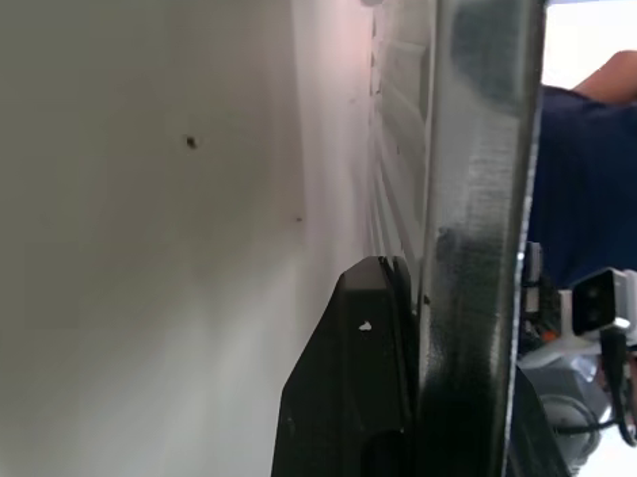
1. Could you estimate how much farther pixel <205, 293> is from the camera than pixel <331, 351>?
~100 mm
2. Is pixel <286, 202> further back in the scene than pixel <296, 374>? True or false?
true
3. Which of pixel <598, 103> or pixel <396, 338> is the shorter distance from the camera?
pixel <396, 338>
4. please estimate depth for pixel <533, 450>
~63 mm
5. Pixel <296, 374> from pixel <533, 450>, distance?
~30 mm
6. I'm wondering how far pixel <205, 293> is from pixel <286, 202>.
~93 mm
